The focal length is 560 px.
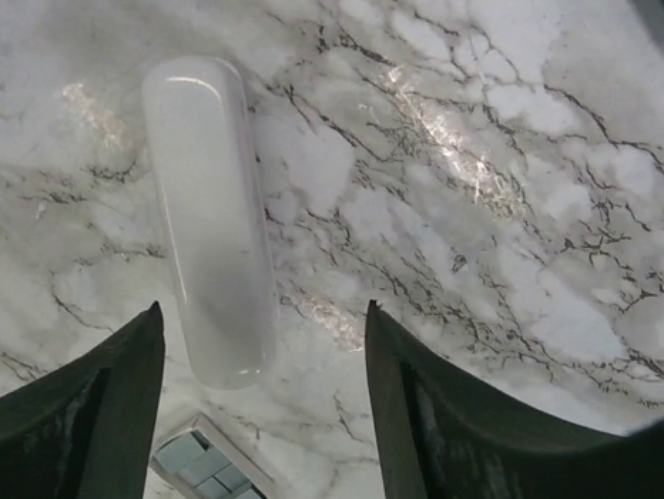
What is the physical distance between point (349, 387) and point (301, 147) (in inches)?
4.17

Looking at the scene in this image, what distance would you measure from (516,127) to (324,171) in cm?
7.1

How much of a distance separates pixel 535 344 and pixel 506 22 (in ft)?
0.424

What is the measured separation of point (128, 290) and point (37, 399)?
13.9cm

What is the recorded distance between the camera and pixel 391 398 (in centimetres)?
11.3

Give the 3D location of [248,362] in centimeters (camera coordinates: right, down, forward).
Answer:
(-2.7, 3.6, 17.8)

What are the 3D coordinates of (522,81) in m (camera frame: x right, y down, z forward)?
(0.066, -0.059, 0.201)

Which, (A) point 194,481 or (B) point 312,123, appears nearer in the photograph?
(B) point 312,123

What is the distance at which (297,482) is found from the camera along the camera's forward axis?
261mm

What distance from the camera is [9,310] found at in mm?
218

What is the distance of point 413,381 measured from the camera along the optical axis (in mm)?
95

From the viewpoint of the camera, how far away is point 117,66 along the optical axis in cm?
18.7

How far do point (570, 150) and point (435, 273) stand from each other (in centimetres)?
6.7

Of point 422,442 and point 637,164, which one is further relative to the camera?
point 637,164

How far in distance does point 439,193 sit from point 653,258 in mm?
92

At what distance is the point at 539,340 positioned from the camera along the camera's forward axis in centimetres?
24.1

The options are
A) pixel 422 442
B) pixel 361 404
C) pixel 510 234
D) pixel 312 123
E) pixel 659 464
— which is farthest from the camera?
pixel 361 404

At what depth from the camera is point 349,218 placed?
0.215 meters

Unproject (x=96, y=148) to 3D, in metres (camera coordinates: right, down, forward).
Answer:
(-0.086, -0.037, 0.197)

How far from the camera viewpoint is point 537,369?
24.7 centimetres

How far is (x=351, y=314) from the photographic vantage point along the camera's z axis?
230 mm

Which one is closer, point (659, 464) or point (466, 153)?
point (659, 464)

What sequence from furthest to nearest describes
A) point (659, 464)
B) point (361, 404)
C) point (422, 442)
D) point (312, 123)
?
1. point (361, 404)
2. point (312, 123)
3. point (422, 442)
4. point (659, 464)
